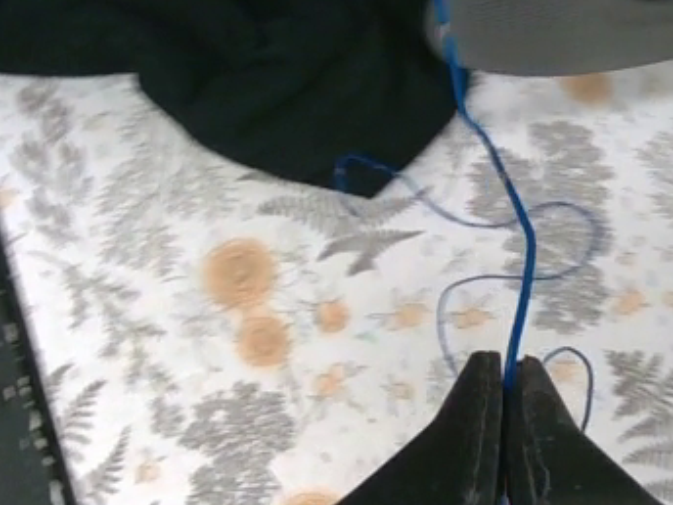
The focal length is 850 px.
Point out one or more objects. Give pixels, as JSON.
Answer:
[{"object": "blue cable", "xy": [531, 255]}]

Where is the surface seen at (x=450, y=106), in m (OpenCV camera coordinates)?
(0.069, -0.087, 0.502)

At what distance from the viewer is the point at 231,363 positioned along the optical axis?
0.488 metres

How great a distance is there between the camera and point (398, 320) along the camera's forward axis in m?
0.487

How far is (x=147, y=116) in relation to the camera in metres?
0.523

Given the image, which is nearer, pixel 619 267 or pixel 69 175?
pixel 619 267

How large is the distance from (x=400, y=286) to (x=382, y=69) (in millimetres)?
123

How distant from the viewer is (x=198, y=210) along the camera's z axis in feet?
1.669

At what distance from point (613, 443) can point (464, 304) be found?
11.7 centimetres

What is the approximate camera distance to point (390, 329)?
1.596 ft

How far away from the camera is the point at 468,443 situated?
9.7 cm

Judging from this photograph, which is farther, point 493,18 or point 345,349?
point 345,349

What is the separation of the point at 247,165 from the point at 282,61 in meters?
0.062

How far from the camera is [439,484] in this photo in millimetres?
85

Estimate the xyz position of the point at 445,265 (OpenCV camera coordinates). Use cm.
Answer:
(6.4, 0.7, 49.2)

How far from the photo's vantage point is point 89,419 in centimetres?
48.7

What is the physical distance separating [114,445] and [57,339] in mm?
66

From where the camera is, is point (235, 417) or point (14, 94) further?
point (14, 94)
